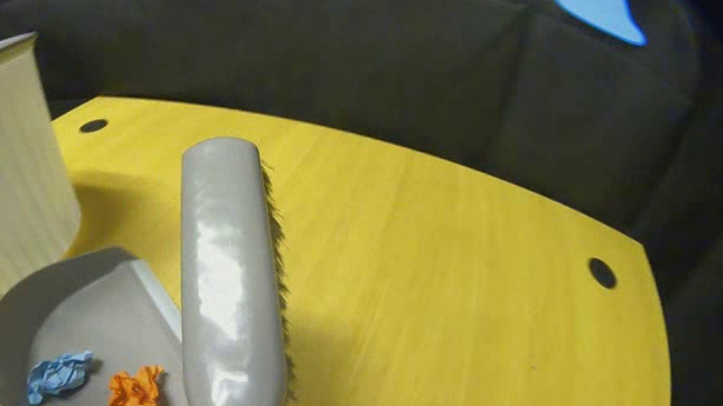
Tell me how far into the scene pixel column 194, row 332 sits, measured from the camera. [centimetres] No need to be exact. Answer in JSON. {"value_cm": 10}
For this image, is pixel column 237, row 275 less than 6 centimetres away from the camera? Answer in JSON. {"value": false}
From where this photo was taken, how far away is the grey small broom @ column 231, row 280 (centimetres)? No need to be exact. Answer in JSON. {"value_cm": 11}
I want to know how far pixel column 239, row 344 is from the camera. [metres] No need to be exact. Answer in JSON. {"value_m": 0.10}
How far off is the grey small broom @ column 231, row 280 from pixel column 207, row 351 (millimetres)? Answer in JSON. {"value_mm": 27}
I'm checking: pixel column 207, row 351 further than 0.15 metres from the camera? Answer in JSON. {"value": false}
